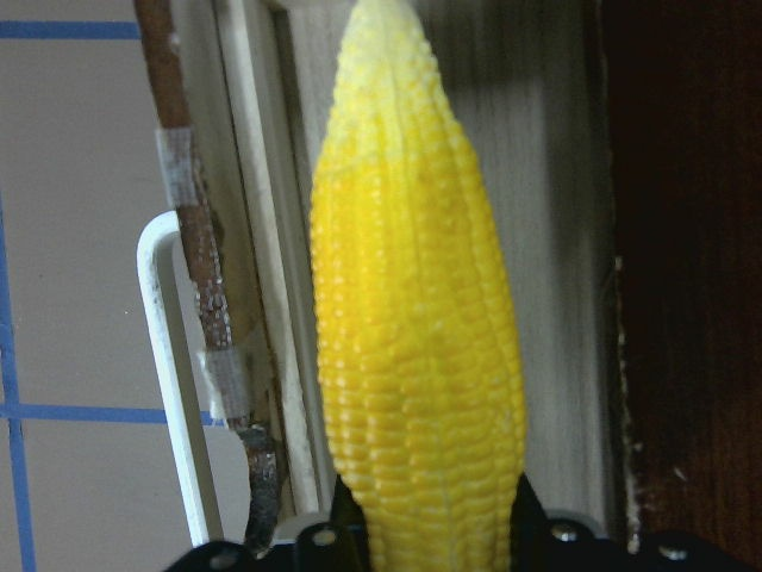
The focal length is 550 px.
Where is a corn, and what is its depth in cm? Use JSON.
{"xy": [419, 364], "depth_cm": 11.6}
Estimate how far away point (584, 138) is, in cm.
21.0
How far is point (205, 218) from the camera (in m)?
0.148
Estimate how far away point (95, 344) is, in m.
0.358
